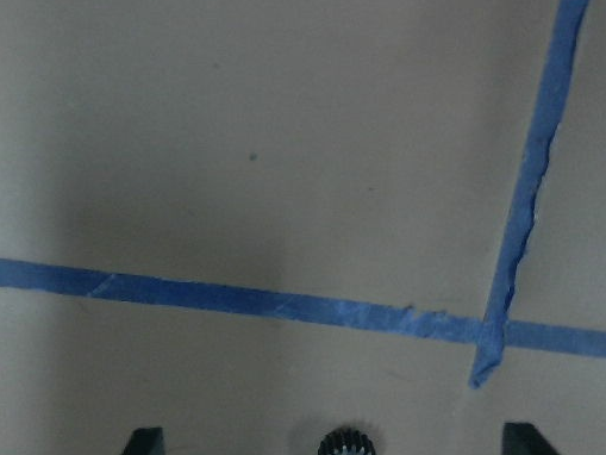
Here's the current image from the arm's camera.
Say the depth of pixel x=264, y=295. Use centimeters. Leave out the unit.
19.3

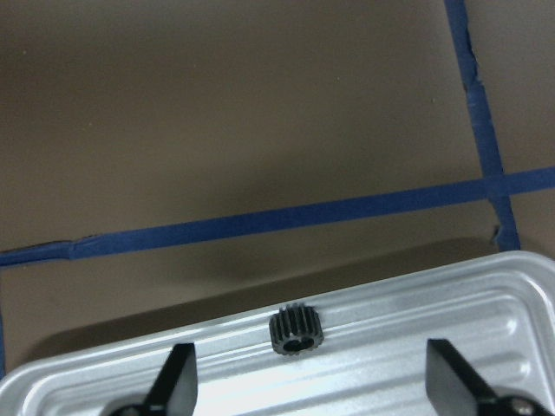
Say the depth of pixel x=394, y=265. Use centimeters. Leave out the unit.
18.6

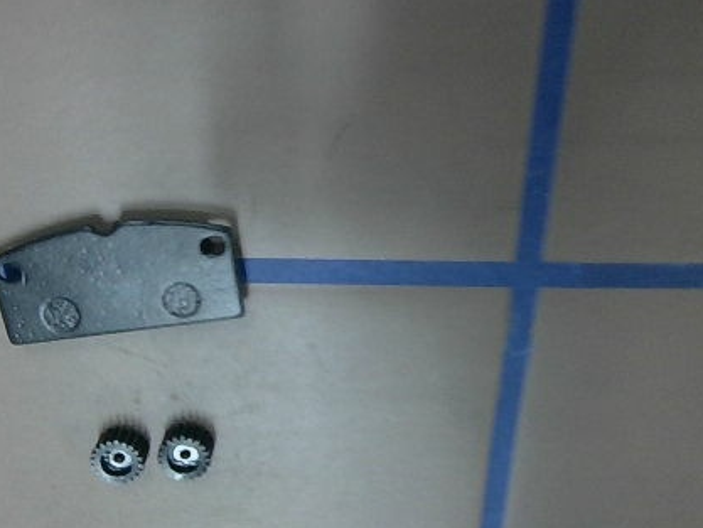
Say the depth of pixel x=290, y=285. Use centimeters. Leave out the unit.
29.0

